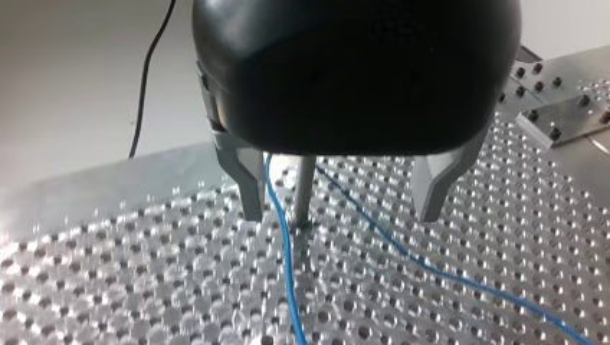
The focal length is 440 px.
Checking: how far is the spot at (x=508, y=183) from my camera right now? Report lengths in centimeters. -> 39.5 centimeters.
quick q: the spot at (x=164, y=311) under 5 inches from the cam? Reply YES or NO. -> NO.
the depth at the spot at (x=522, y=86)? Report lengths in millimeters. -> 500 millimeters.
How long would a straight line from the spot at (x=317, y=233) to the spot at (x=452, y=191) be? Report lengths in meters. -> 0.130 meters.
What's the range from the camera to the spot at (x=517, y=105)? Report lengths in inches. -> 18.8 inches.
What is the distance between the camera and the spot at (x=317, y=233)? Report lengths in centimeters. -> 33.7 centimeters.
